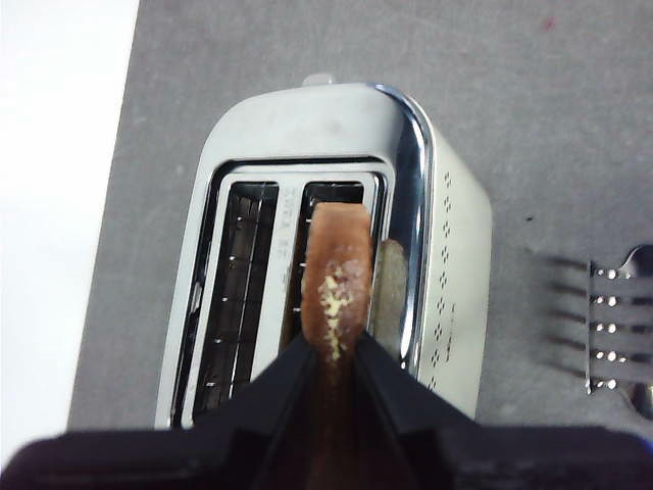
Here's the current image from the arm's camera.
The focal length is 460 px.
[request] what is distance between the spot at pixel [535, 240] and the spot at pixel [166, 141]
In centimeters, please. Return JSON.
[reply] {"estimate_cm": 44.4}
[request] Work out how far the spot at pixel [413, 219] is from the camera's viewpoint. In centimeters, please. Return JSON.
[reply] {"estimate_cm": 22.1}
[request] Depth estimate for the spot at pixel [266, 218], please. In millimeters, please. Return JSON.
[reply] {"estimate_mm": 305}
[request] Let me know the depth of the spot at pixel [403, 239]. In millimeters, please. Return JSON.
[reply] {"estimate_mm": 221}
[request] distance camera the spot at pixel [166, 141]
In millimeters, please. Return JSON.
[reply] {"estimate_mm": 581}
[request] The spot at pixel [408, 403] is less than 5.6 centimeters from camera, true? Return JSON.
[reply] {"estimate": false}
